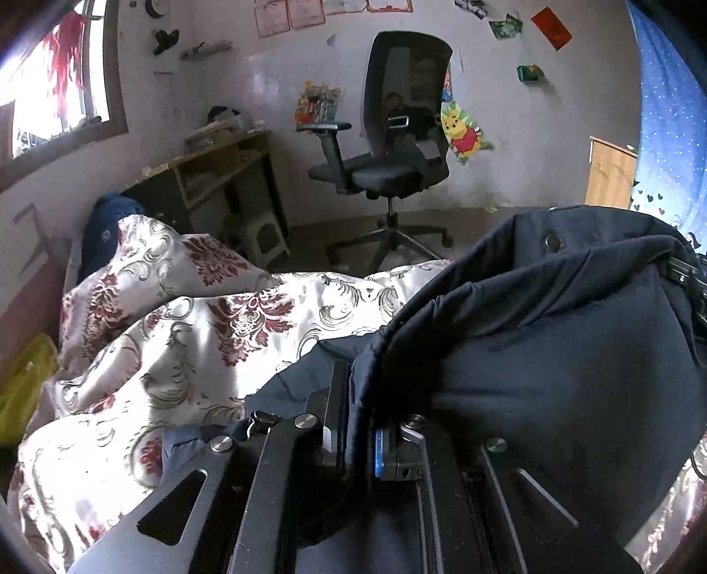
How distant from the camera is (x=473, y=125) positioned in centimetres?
137.9

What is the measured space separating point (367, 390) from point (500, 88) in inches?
79.83

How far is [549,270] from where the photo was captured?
0.385 ft

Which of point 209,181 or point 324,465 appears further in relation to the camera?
point 209,181

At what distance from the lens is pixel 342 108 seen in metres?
1.332

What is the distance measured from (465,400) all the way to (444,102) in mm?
1806

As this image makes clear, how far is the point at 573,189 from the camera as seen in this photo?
156.5 cm

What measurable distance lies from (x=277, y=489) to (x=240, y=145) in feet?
4.523

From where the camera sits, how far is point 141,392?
0.209 metres

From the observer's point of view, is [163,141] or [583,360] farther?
[163,141]

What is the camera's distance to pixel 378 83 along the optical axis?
603 mm

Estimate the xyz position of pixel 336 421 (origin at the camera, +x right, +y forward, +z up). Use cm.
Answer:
(-0.5, 7.6, -3.8)

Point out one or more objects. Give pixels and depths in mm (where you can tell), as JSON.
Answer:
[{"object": "window", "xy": [48, 88]}, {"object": "floral satin quilt", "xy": [185, 345], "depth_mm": 310}]

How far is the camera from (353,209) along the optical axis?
5.722 feet

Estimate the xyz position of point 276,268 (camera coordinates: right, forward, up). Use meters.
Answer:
(-0.415, 1.399, 0.153)

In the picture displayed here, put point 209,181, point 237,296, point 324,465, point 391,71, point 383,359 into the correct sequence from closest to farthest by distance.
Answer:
point 324,465, point 383,359, point 237,296, point 391,71, point 209,181

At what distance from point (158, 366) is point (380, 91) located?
0.842m

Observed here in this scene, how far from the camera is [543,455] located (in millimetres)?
85
